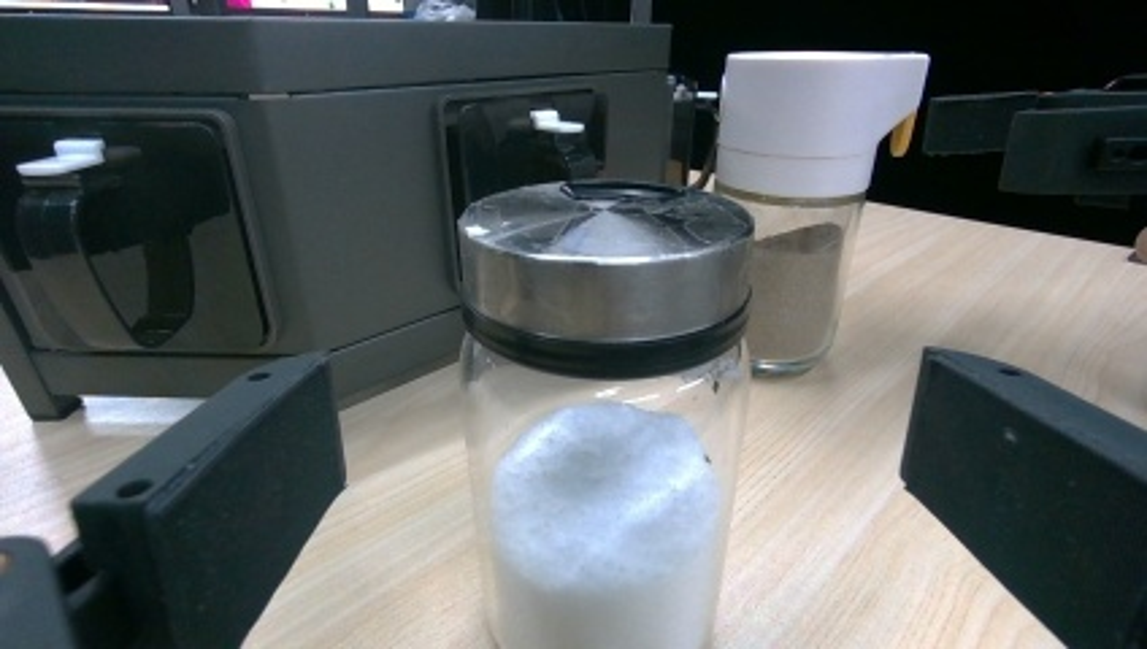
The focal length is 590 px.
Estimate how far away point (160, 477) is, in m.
0.059
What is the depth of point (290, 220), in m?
0.188
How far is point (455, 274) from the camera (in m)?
0.244
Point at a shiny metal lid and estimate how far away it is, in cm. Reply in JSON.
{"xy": [607, 263], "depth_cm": 9.0}
